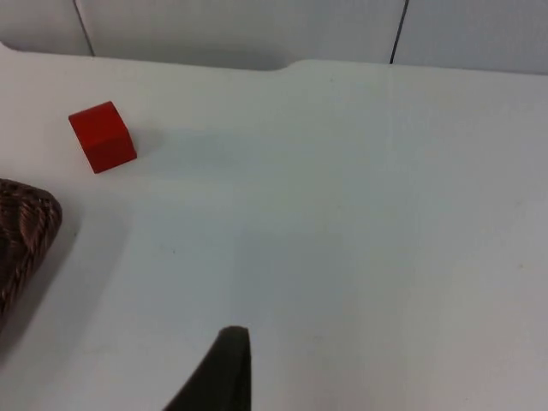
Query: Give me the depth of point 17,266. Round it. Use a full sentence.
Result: Point 17,266 lies at roughly 0.45 meters from the camera.
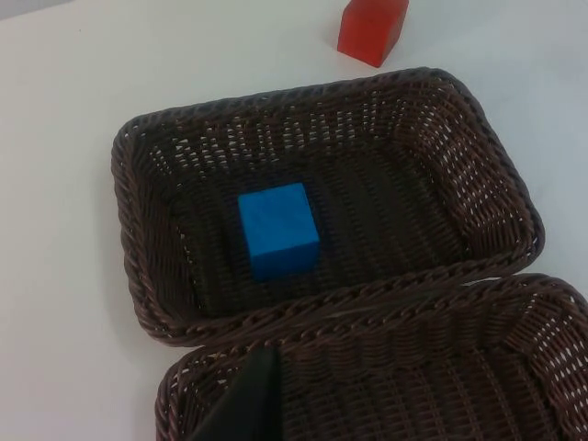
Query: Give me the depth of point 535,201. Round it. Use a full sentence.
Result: Point 535,201 lies at roughly 0.50 meters from the camera.
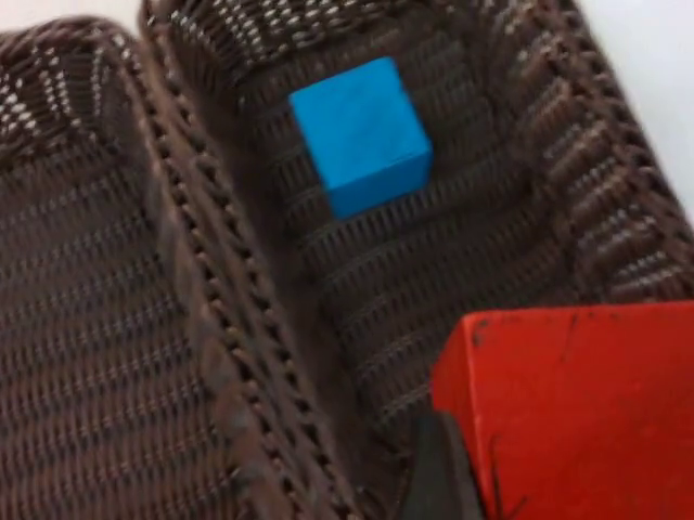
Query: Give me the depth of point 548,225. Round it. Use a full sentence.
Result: Point 548,225 lies at roughly 0.34 meters from the camera.
